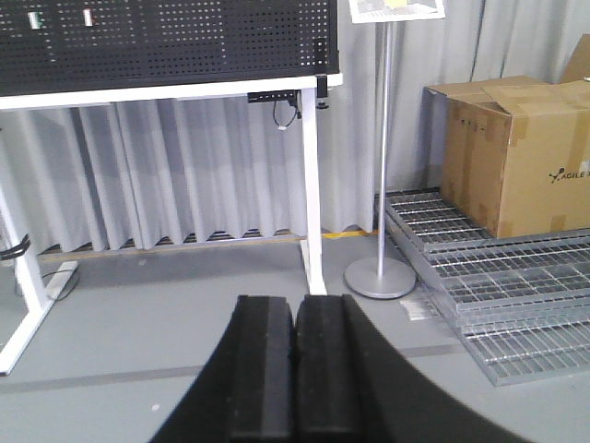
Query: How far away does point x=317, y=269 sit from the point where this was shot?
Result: 1.73 metres
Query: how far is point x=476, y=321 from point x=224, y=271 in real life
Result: 0.99 metres
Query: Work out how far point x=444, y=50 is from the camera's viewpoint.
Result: 2.02 metres
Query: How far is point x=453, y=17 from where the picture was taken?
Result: 1.96 metres
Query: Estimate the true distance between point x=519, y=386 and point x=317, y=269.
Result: 0.75 metres
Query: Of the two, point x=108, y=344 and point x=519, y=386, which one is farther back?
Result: point x=108, y=344
